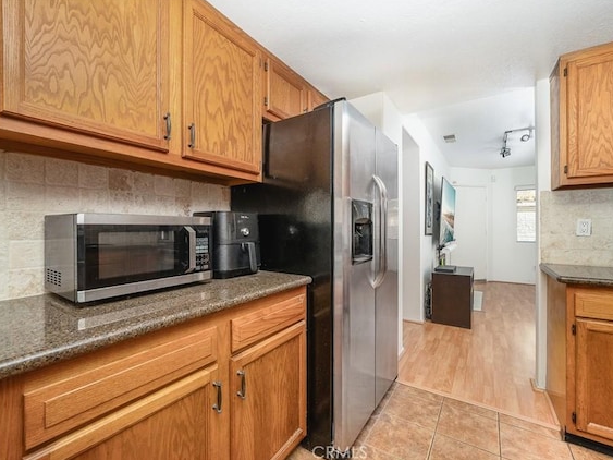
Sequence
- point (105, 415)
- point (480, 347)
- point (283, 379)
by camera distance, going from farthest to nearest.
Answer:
point (480, 347) → point (283, 379) → point (105, 415)

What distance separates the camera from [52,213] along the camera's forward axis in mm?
1189

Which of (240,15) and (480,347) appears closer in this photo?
(240,15)

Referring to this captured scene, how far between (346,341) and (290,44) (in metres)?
1.73

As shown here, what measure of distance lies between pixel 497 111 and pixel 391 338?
2646mm

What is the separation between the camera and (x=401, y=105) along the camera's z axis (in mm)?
2709

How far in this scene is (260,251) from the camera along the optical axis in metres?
1.78

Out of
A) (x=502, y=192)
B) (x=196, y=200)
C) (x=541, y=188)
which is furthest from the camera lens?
(x=502, y=192)

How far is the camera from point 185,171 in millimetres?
1552

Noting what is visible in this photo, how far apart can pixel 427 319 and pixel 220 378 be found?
3319 mm

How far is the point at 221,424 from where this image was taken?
1.09m

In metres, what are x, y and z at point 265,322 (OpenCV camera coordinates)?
(-0.18, 0.40, 1.29)

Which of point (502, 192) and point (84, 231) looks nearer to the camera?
point (84, 231)

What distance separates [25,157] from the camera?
1.12 m

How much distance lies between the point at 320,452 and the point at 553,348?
1.62m

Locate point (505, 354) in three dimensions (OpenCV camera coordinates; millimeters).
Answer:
(1839, 1151, 2752)

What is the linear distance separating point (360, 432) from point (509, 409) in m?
1.03

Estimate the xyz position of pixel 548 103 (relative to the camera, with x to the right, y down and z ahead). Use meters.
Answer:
(1.78, -0.93, 2.19)

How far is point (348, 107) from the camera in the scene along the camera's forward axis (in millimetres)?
1501

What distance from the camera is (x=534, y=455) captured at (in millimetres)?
1565

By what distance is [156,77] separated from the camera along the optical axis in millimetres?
1189

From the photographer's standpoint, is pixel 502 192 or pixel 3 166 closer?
pixel 3 166

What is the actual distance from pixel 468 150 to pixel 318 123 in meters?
4.22
